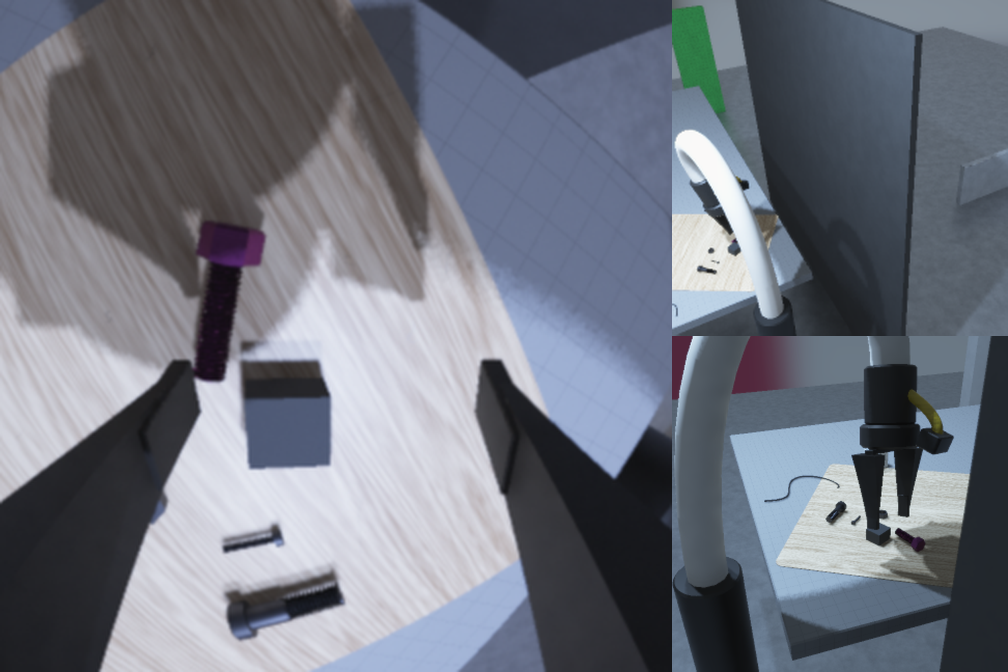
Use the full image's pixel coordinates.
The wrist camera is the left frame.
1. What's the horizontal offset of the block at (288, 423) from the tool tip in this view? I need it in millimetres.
17 mm left
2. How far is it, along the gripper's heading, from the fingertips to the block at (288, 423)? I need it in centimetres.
2.0 cm
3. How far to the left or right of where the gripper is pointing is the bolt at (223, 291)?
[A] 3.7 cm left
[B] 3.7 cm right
[A]
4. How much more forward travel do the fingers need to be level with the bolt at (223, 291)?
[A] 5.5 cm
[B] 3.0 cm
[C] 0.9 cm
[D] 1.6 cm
[B]
